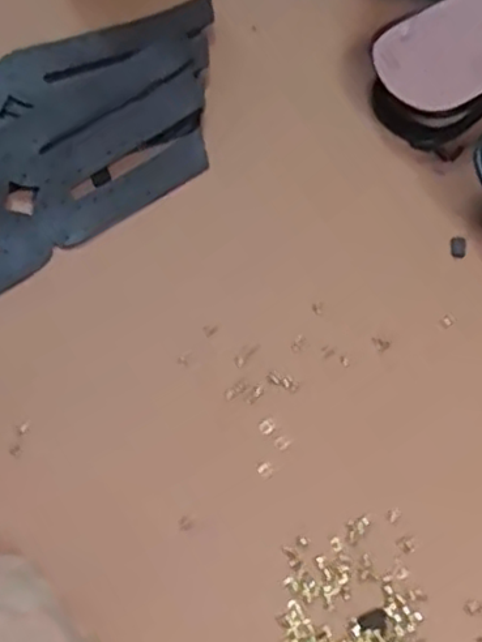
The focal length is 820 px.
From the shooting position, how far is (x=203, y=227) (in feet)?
1.247

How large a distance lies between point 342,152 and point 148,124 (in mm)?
95

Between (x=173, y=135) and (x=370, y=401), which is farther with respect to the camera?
(x=173, y=135)

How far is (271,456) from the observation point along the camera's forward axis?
13.28 inches

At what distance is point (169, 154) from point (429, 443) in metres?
0.179

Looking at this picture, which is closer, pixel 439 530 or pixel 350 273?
pixel 439 530

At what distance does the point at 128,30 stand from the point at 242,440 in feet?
0.711

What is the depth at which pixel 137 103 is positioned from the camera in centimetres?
39.7

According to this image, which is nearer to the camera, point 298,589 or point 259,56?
point 298,589

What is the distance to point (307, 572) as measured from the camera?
0.321 metres

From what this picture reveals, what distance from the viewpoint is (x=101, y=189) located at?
1.251ft

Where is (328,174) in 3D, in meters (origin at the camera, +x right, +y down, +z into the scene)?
(0.042, -0.070, 0.396)

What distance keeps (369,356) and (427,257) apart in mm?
60

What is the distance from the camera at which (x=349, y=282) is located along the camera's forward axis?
37.5cm

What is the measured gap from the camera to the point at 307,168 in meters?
0.394

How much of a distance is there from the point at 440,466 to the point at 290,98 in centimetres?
19.0

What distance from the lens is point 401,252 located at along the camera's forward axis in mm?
386

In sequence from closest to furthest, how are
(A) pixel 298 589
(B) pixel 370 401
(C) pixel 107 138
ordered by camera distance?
(A) pixel 298 589, (B) pixel 370 401, (C) pixel 107 138

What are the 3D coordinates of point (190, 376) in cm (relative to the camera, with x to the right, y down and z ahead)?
(-2.2, 2.4, 34.8)

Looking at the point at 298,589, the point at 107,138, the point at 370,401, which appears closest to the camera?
the point at 298,589

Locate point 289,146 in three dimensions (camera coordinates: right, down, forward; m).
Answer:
(0.023, -0.083, 0.396)

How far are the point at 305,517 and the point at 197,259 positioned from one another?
4.89 inches

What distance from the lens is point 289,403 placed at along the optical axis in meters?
0.349
